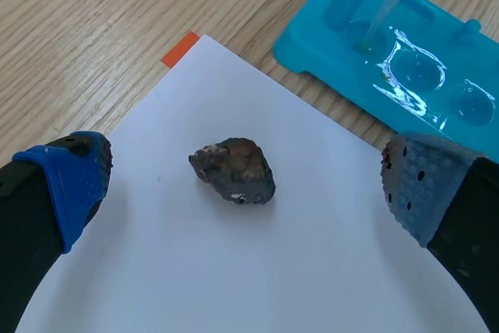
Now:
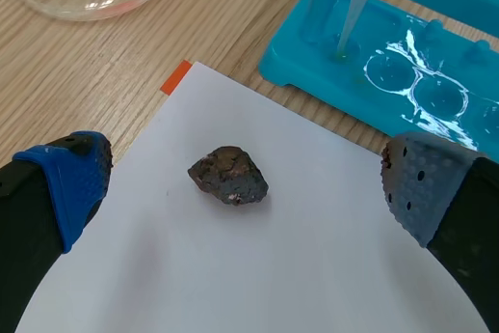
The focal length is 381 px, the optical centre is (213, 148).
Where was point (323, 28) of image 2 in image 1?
[353, 13]
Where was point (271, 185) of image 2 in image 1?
[278, 185]
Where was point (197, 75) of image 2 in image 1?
[205, 50]
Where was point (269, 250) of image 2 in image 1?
[267, 254]
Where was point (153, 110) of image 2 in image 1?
[151, 83]
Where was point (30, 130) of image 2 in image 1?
[6, 89]
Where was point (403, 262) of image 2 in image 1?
[411, 280]
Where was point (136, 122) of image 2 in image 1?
[130, 93]
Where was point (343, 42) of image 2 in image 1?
[372, 32]
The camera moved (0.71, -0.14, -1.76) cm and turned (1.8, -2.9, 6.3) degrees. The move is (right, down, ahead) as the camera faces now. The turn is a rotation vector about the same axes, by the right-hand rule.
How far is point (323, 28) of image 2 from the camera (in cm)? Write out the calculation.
Match in image 1: (353, 13)
Lens distortion: small
Corrected for the turn = (353, 13) rotated by (-1.8, 2.9, -6.3) degrees = (358, 8)
Shift in x = 358 - 323 = 35 px
Pixels from centre = 358 - 213 = 145 px
Depth = (focal length · move right - pixels from centre · move ahead) / shift = (381 · 0.71 - 145 · (-1.76)) / 35 = (270.51 - (-255.2)) / 35 = 525.71 / 35 = 15.0 cm
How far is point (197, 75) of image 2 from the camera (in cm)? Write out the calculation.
Match in image 1: (205, 50)
Lens distortion: small
Corrected for the turn = (205, 50) rotated by (-1.8, 2.9, -6.3) degrees = (214, 63)
Shift in x = 214 - 197 = 17 px
Pixels from centre = 214 - 213 = 1 px
Depth = (focal length · move right - pixels from centre · move ahead) / shift = (381 · 0.71 - 1 · (-1.76)) / 17 = (270.51 - (-1.76)) / 17 = 272.27 / 17 = 16.0 cm
